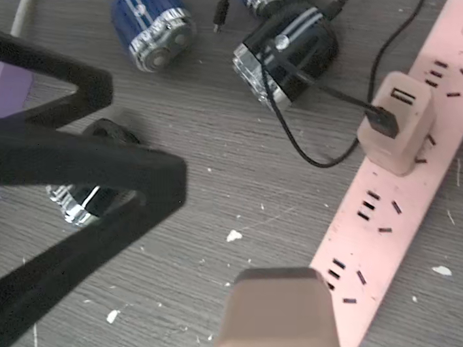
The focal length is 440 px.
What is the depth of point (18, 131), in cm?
10.6
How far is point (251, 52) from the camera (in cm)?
29.7
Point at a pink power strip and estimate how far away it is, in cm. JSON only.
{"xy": [380, 213], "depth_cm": 25.3}
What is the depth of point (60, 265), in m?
0.117
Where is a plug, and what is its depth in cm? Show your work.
Pixel: (402, 96)
Endpoints: (377, 164), (420, 81)
Size in pixels = sqrt((420 - 377)^2 + (164 - 81)^2) = 93 px
Actual size ≈ 4.7 cm
Depth = focal length * actual size / size in pixels = 440 * 4.7 / 93 = 22.2 cm
